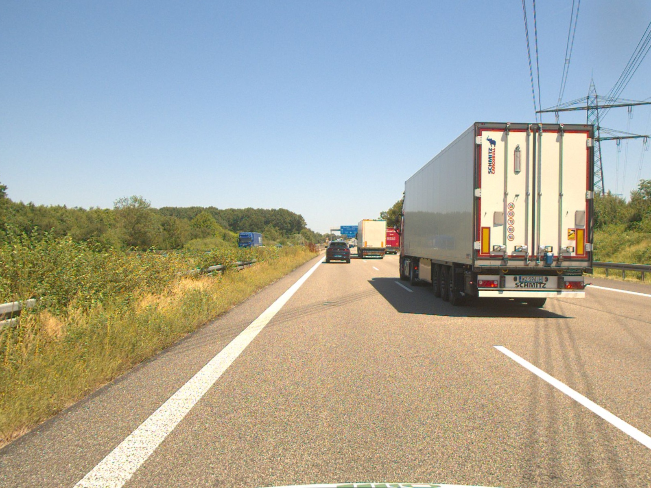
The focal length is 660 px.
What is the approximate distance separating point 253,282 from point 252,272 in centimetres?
451

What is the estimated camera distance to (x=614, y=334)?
37.6ft

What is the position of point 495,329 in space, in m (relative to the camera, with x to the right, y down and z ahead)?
(3.18, 1.52, 12.18)

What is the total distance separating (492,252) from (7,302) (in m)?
8.26

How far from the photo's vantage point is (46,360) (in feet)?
24.3

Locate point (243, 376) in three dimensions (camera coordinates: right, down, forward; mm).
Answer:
(-959, 1492, 7814)

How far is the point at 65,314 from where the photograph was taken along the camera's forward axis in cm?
922

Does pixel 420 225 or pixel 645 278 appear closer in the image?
pixel 420 225

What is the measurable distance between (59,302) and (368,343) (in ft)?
14.9

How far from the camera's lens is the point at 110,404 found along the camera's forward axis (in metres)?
6.46

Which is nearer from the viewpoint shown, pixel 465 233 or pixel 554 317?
pixel 554 317

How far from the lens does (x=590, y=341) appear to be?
34.5ft

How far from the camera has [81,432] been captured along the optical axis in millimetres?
5547

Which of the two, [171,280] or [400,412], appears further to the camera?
[171,280]

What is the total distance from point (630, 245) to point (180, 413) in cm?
4049

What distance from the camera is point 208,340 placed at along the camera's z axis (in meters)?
10.6

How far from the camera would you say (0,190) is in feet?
210

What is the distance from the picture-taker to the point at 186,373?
26.0 feet

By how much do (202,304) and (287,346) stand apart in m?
3.97

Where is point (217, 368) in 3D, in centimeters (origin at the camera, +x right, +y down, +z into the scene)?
(-134, 147, 818)

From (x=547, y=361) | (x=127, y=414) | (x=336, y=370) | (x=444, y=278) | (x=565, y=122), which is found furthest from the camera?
(x=444, y=278)

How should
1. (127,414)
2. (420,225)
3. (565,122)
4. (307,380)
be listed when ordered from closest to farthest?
(127,414) → (307,380) → (565,122) → (420,225)

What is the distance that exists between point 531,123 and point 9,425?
10.6 metres
